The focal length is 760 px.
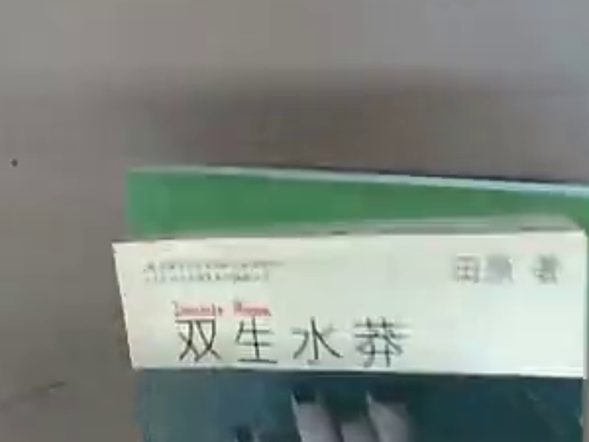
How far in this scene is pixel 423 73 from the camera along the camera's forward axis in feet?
0.99

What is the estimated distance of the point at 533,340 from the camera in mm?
249

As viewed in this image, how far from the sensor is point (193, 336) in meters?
0.28

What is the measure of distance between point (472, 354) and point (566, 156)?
0.09 metres

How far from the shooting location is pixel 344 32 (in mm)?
306

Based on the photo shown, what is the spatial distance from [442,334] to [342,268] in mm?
41

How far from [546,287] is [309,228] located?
0.08 m

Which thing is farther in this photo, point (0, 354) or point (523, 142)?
point (0, 354)

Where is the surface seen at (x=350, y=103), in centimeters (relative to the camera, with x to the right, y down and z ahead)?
(2.2, -4.7, 31.0)

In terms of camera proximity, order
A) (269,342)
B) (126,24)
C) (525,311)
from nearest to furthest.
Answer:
1. (525,311)
2. (269,342)
3. (126,24)

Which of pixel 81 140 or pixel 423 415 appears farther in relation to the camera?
pixel 81 140

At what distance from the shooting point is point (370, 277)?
259 mm

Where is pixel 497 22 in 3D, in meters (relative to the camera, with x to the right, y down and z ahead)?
(0.077, -0.074, 0.294)

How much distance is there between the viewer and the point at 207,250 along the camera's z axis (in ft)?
0.89

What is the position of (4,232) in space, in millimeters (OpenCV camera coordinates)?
(-133, 6, 351)

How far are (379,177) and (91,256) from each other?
14.4 cm

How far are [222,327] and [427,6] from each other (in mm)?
144

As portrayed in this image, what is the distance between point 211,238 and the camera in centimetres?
27.1

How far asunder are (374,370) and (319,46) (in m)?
0.13

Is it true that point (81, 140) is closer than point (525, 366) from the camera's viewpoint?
No

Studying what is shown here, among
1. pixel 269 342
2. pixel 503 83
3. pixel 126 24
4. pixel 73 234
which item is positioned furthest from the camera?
pixel 73 234

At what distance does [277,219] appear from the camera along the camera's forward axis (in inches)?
11.00

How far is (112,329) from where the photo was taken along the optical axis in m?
0.35
